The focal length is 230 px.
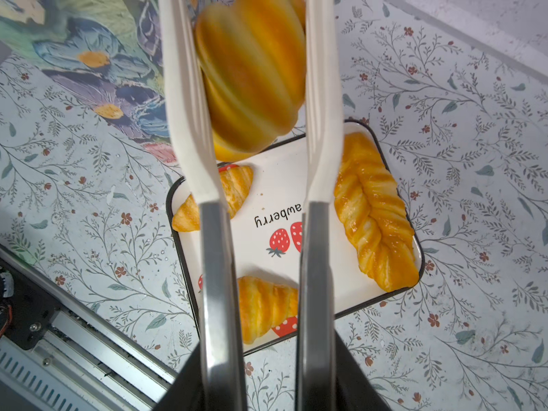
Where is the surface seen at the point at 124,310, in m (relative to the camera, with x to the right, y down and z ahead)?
(-0.228, 0.149, 0.351)

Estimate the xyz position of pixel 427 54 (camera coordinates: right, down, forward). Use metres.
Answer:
(0.282, -0.260, 0.419)

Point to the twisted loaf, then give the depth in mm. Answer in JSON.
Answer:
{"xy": [372, 220], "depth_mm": 343}

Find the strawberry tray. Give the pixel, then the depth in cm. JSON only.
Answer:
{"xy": [276, 192], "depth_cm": 37.5}

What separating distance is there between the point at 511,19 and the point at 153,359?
79.9 centimetres

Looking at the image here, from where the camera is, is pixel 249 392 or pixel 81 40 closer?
pixel 81 40

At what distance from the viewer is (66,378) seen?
0.334 metres

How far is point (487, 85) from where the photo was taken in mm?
413

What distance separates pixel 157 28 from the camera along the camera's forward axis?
157mm

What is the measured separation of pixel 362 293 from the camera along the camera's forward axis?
0.356 meters

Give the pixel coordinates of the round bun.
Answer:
(251,78)

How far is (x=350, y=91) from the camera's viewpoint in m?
0.406

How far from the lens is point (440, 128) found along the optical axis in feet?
1.310

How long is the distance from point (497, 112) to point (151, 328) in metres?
0.668

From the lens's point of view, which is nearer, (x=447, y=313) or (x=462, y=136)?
(x=447, y=313)

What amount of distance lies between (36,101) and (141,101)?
0.341 m

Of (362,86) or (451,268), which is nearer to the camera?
(451,268)

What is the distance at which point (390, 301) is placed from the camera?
36.0 cm

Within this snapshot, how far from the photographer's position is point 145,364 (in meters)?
0.341

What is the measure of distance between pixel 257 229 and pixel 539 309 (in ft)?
1.478
